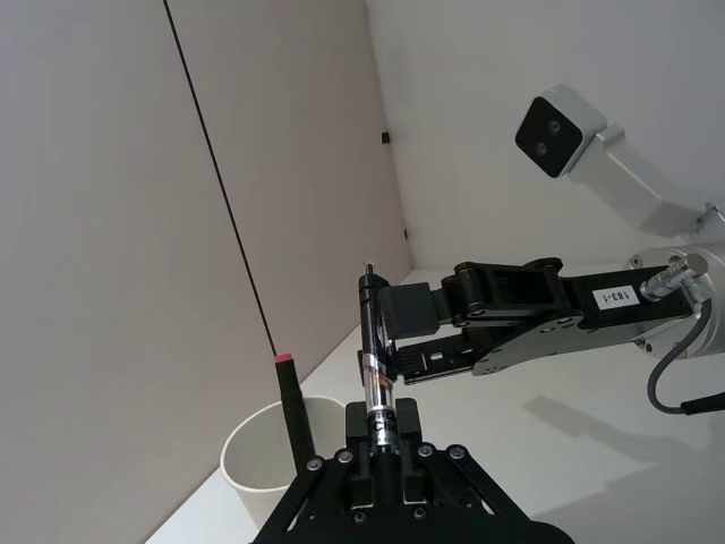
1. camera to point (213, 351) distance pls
43.6 cm from the camera.
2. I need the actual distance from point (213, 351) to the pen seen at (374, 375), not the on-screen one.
That's roughly 31.0 cm.
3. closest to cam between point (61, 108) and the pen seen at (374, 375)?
The pen seen at (374, 375) is nearer the lens.
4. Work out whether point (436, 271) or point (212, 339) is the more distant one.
The more distant is point (436, 271).
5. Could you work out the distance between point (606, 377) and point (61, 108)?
About 53.1 cm.
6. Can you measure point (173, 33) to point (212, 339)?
Roughly 28.8 cm in a straight line.
